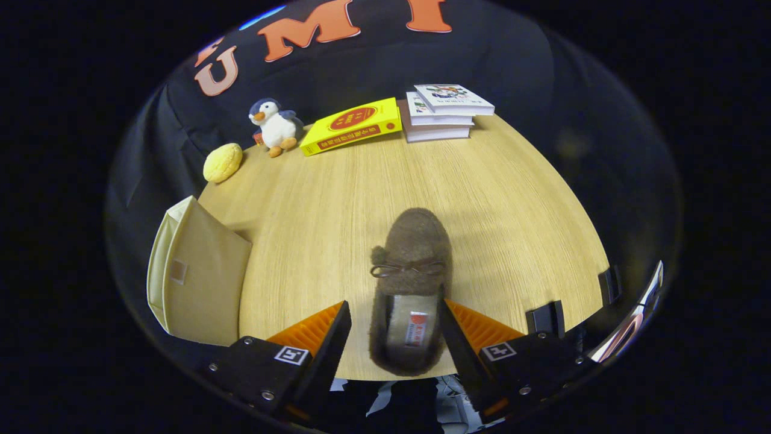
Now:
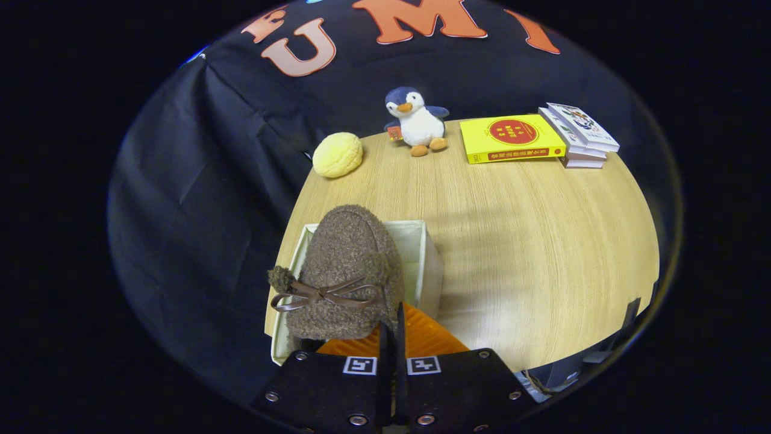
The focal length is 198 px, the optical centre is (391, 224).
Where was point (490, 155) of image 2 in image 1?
[320, 145]
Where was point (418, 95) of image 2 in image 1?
[272, 104]
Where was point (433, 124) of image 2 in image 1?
[285, 126]
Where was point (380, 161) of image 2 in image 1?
[251, 165]
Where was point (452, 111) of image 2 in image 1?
[324, 113]
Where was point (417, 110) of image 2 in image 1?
[270, 117]
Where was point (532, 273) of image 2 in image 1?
[320, 254]
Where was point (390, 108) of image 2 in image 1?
[251, 118]
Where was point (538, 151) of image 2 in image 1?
[366, 130]
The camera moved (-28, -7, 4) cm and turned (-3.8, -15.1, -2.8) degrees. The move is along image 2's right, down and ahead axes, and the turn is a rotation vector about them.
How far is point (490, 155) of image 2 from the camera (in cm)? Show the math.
In image 1: (320, 145)
Lens distortion: too large to triangulate
Depth ≈ 39.6 cm
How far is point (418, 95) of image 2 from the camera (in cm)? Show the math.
In image 1: (272, 104)
Lens distortion: too large to triangulate
Depth ≈ 39.2 cm
